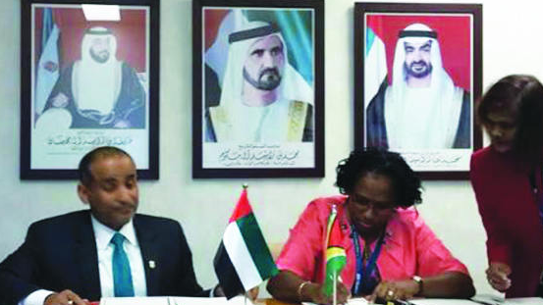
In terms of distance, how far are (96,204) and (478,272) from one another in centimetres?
205

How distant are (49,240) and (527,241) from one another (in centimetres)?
148

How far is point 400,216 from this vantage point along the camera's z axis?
272 cm

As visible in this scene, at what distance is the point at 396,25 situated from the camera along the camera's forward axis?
364 centimetres

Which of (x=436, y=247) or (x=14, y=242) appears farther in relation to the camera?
(x=14, y=242)

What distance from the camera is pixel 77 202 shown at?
3.42m

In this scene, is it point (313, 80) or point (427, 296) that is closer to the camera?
point (427, 296)

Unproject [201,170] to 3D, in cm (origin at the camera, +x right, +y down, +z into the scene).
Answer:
(-30, 8, 348)

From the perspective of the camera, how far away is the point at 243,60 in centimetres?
352

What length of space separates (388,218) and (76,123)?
4.80 feet

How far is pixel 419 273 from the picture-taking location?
2.64m

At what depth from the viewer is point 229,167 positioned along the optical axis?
3.51 m

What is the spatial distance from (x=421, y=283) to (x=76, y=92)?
1.73 meters

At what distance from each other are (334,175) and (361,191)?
1040mm

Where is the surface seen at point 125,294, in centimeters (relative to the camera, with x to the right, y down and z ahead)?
(-44, 43, 238)

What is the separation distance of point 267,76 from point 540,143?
4.47 feet

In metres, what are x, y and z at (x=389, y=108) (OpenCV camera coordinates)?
(0.53, -0.20, 3.63)

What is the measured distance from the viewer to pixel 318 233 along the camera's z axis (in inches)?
105

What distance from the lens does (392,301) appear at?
2.31m

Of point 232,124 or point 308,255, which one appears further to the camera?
point 232,124

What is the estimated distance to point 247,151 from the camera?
3.52 meters
